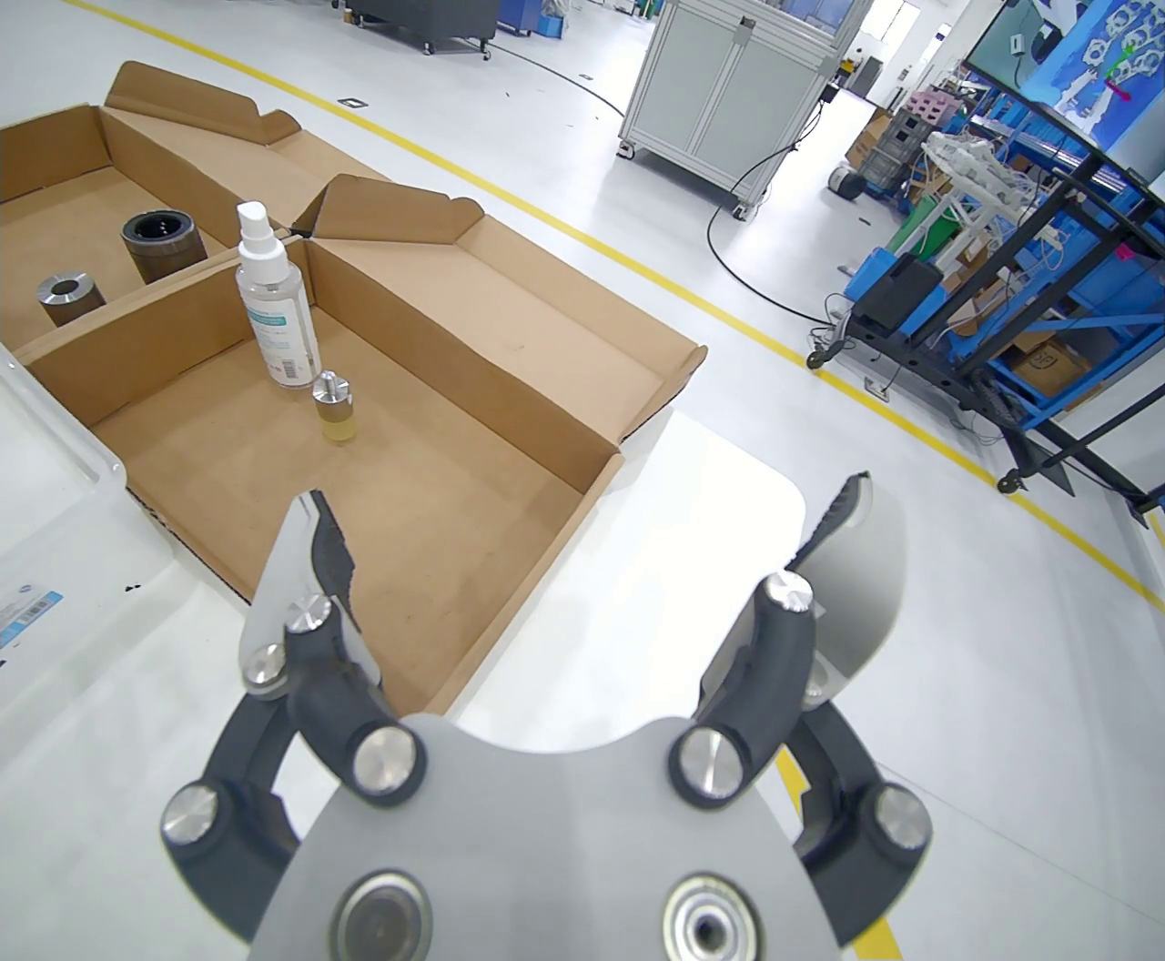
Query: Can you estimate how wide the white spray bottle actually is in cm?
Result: 4.1
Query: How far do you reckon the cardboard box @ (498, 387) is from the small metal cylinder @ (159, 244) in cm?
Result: 27.7
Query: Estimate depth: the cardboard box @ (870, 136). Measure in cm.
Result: 336.0
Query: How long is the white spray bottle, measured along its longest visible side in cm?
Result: 14.1
